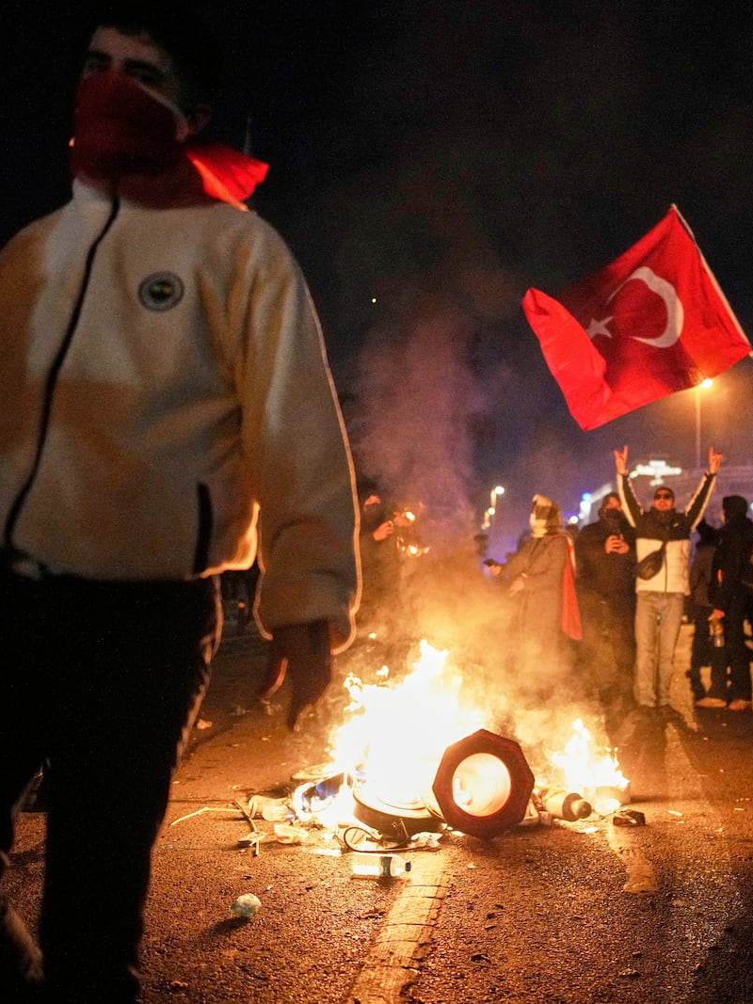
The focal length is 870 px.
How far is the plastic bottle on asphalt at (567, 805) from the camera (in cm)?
495.7
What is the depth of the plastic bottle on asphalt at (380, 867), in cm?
409.8
